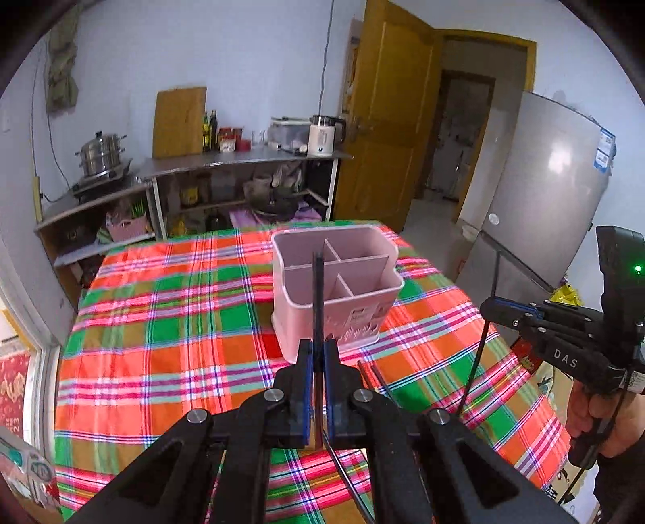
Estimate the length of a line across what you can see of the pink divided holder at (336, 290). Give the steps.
Actual size ≈ 15.9 cm
Edge pixels: (332, 227), (340, 346)
Apparent size = √((340 - 332)² + (346 - 227)²) = 119 px
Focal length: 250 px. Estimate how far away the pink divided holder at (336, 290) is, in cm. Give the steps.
Depth = focal length · actual size / apparent size = 250 · 15.9 / 119 = 33.4 cm
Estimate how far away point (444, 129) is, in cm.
275.9
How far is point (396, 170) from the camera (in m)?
1.745
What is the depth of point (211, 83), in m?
1.038
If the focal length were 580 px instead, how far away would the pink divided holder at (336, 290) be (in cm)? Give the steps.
Depth = focal length · actual size / apparent size = 580 · 15.9 / 119 = 77.5 cm
